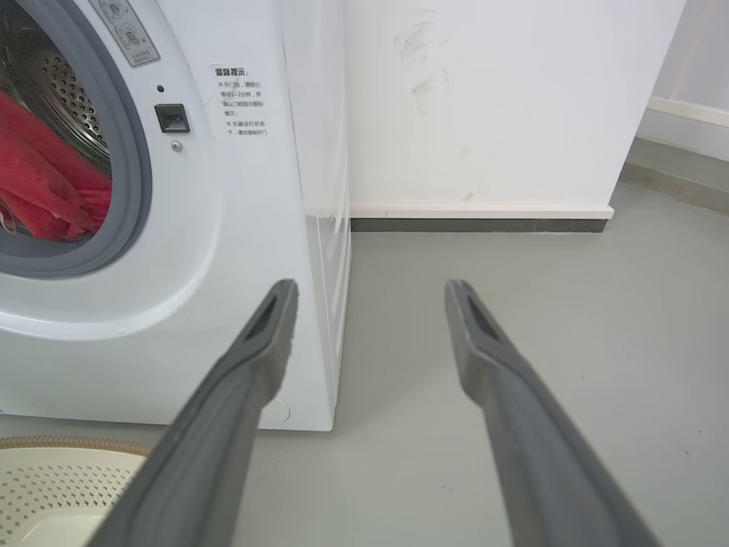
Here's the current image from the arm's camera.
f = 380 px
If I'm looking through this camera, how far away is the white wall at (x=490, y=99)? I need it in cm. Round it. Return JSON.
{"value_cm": 80}
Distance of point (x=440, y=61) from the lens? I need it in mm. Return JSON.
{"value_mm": 762}
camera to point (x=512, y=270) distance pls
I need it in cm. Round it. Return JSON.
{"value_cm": 89}
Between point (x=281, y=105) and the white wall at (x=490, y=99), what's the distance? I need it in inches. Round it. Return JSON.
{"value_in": 27}
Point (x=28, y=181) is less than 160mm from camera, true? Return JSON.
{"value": false}
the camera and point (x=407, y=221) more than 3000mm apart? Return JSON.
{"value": false}
